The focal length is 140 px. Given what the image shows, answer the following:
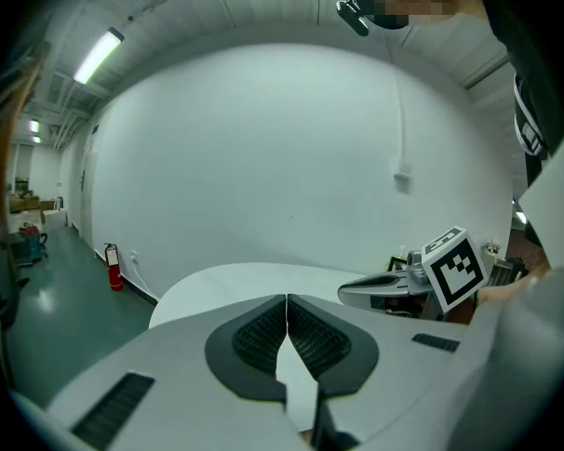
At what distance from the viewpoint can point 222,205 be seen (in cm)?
72.0

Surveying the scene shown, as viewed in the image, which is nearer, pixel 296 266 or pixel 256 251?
pixel 296 266

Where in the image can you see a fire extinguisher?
(113, 265)

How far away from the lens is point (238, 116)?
65.7 cm

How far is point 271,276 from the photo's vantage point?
52.0 centimetres

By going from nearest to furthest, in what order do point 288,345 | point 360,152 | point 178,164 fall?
point 288,345 < point 360,152 < point 178,164

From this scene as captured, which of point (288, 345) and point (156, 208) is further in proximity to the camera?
point (156, 208)

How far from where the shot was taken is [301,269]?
630 millimetres

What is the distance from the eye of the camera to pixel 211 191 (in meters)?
0.720

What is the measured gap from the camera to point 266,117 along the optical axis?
2.106ft

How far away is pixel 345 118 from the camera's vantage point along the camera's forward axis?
59.5cm

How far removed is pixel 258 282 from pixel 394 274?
402 millimetres

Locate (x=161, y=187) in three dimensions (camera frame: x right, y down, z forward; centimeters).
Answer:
(-80.6, -25.4, 76.5)

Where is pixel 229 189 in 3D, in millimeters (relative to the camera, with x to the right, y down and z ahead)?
(-276, -190, 706)

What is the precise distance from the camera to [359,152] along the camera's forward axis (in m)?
0.609

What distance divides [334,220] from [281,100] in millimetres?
710

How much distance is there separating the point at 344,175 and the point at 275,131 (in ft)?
1.354

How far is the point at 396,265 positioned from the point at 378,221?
0.237m
